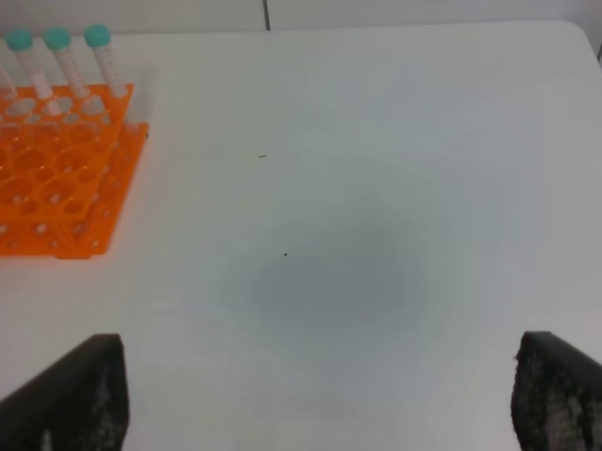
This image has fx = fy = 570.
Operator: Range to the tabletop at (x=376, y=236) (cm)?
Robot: 48.2 cm.
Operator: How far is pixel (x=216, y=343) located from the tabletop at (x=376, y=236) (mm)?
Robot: 159 mm.
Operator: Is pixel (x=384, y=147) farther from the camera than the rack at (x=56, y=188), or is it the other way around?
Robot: Pixel (x=384, y=147).
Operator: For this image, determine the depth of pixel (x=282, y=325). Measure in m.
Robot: 0.430 m.
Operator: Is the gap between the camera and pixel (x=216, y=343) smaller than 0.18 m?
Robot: No.
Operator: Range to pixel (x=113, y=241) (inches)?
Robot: 19.2 in.
